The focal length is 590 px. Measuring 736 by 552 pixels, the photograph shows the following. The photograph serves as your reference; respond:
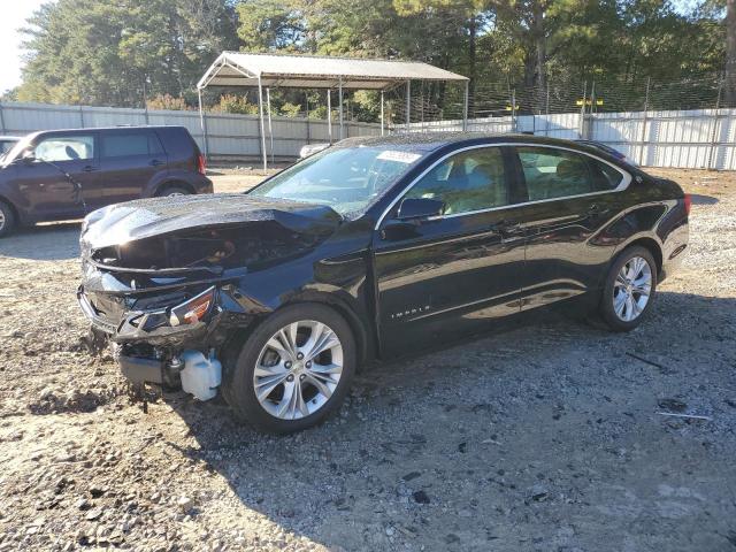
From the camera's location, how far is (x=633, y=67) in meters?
32.6

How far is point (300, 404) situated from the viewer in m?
3.46

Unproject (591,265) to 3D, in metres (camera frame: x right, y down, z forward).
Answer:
(1.83, -0.09, 4.85)

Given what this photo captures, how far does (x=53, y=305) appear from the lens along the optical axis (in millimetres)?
5762

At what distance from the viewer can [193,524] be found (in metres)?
2.73

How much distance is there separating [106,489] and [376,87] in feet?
84.6

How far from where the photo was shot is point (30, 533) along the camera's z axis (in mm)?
2639

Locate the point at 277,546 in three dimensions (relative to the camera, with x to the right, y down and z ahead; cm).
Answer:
(-40, 119, 262)

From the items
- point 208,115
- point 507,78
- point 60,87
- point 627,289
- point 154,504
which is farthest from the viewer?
point 60,87

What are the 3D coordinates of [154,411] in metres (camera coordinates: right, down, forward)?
(-1.35, 0.86, 3.77)

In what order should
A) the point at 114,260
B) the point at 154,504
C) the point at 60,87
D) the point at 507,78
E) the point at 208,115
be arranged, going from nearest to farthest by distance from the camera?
the point at 154,504
the point at 114,260
the point at 208,115
the point at 507,78
the point at 60,87

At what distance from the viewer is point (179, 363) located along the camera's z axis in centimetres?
310

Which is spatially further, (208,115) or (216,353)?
(208,115)

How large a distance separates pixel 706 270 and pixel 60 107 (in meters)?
25.1

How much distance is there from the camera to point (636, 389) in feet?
13.5

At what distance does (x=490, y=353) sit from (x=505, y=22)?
28.6 meters

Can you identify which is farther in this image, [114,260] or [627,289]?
[627,289]

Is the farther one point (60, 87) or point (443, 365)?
point (60, 87)

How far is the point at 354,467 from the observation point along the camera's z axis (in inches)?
126

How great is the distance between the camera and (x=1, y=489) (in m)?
2.93

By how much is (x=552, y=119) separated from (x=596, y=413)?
23419 millimetres

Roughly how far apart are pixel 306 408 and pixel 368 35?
32.8m

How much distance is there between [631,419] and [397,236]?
1867 millimetres
